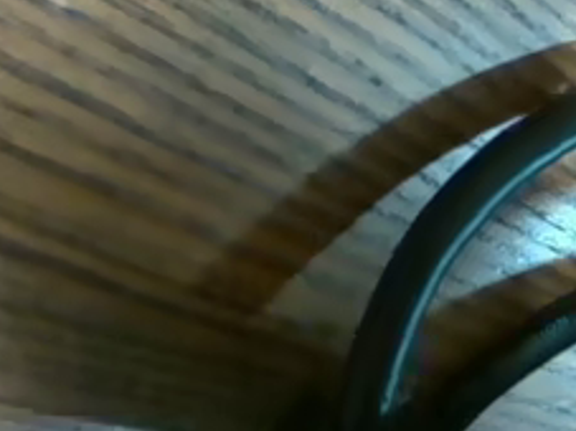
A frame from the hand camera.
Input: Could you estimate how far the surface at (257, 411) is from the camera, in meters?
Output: It's 0.096 m away.
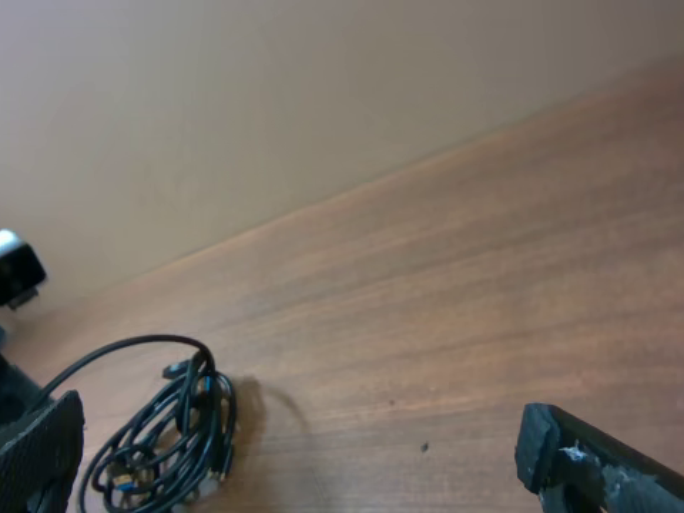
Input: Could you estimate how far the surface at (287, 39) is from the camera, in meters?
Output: It's 0.543 m away.
